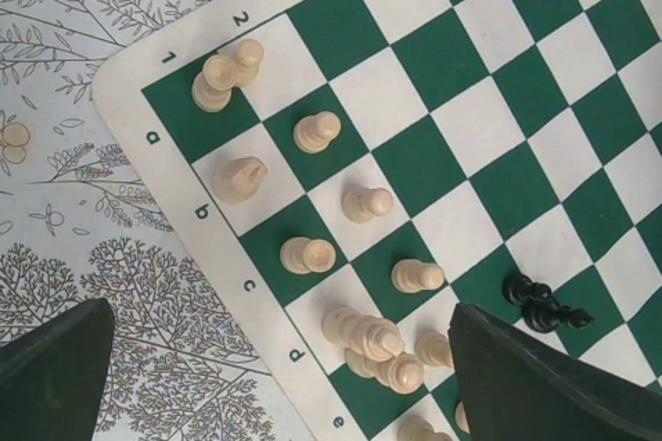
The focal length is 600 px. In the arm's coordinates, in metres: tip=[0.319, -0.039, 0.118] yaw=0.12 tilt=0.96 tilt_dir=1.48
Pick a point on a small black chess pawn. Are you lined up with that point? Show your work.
Small black chess pawn: at (524, 291)
Spot straight below the gripper: (214, 298)
Error right in the image: about 0.149 m
Error up in the image: about 0.001 m
Image right, in the arm's axes = (cos(yaw), sin(yaw)) = (cos(0.12), sin(0.12)) = (0.993, 0.120)
Image up, in the arm's axes = (-sin(yaw), cos(yaw)) = (-0.120, 0.993)
Move = error right * image right + error up * image up = 0.149 * (0.993, 0.120) + 0.001 * (-0.120, 0.993) = (0.148, 0.019) m
New position = tip + move = (0.319, -0.039) + (0.148, 0.019) = (0.467, -0.020) m
Length of the move = sqrt(0.148^2 + 0.019^2) = 0.149 m
Lined up (within 0.02 m)? 0.149 >= 0.02, so no
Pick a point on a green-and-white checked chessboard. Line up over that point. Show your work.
Green-and-white checked chessboard: at (532, 72)
Spot straight below the gripper: (214, 298)
Error right in the image: about 0.160 m
Error up in the image: about 0.112 m
Image right, in the arm's axes = (cos(yaw), sin(yaw)) = (cos(0.12), sin(0.12)) = (0.993, 0.120)
Image up, in the arm's axes = (-sin(yaw), cos(yaw)) = (-0.120, 0.993)
Move = error right * image right + error up * image up = 0.160 * (0.993, 0.120) + 0.112 * (-0.120, 0.993) = (0.145, 0.130) m
New position = tip + move = (0.319, -0.039) + (0.145, 0.130) = (0.464, 0.091) m
Length of the move = sqrt(0.145^2 + 0.130^2) = 0.195 m
Lined up before the move (within 0.02 m)? 0.195 >= 0.02, so no
